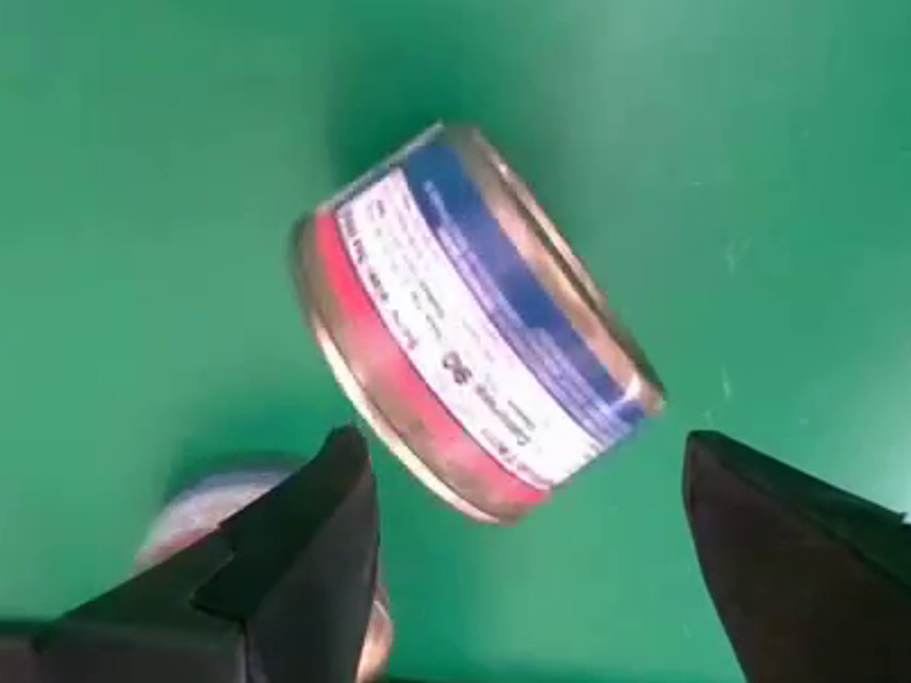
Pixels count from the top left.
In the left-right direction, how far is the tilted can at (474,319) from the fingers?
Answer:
1.0 cm to the left
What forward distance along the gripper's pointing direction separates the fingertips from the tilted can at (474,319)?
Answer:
around 1.7 cm
